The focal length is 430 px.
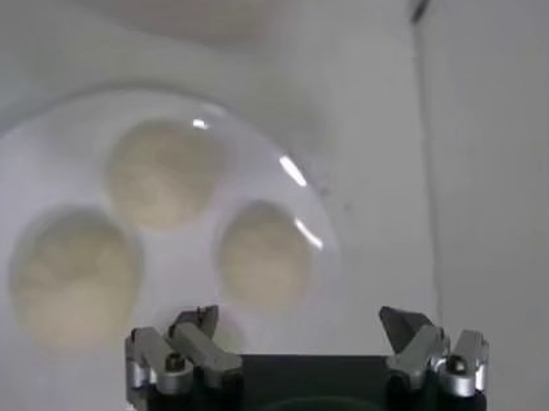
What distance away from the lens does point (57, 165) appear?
30.1 centimetres

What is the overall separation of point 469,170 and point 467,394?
0.383 metres

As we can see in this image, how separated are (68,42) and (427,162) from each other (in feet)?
1.191

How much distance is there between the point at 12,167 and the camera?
28.6 centimetres

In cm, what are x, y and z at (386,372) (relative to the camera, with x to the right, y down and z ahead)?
(4.0, 6.1, 15.1)

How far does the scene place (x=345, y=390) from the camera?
0.469 ft

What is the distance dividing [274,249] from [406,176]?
17.6 cm

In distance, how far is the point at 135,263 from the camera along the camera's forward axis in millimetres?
321

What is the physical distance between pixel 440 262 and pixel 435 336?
0.309 metres

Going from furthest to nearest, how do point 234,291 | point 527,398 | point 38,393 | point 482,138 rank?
point 482,138
point 527,398
point 234,291
point 38,393

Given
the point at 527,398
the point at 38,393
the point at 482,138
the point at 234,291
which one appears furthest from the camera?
the point at 482,138

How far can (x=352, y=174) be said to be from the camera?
16.60 inches

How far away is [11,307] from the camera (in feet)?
0.920

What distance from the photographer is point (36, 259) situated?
291 mm

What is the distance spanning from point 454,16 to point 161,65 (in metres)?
0.366

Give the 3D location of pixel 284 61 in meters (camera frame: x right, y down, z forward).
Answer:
(0.010, -0.136, 0.403)

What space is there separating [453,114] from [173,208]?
13.54 inches

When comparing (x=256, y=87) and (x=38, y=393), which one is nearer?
(x=38, y=393)

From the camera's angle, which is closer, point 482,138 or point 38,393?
point 38,393

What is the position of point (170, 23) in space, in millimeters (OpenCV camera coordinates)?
(-87, -152, 359)

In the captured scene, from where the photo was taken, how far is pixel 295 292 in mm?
377

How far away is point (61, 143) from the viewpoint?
30.3 cm

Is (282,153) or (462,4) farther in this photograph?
(462,4)
